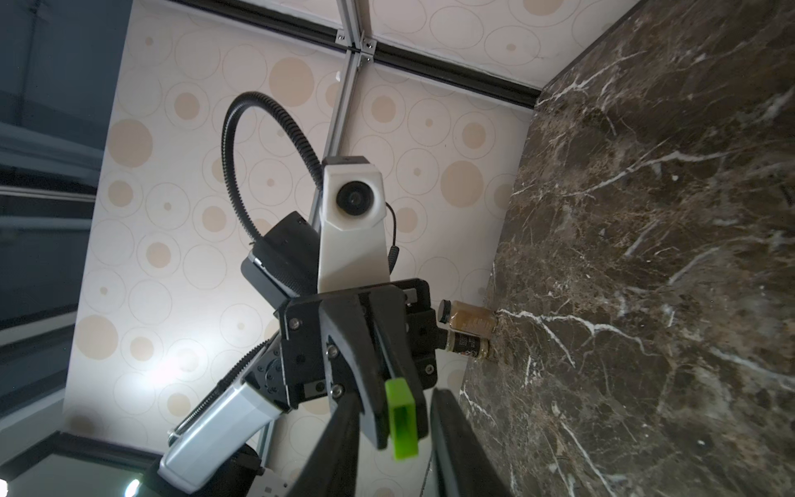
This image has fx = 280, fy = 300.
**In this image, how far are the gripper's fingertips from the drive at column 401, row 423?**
0.005 m

